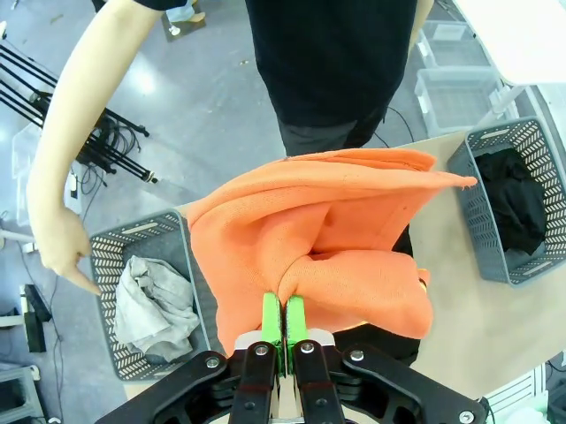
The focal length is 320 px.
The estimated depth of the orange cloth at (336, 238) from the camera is 6.3 in.
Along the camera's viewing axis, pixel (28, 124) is 69.3 in out.
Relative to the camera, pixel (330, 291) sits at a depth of 5.5 in.
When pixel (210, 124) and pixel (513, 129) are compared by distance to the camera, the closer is pixel (513, 129).
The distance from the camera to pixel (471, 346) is 21.9 in.
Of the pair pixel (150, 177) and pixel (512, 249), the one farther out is pixel (150, 177).
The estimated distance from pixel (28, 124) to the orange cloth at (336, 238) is 100.8 in.
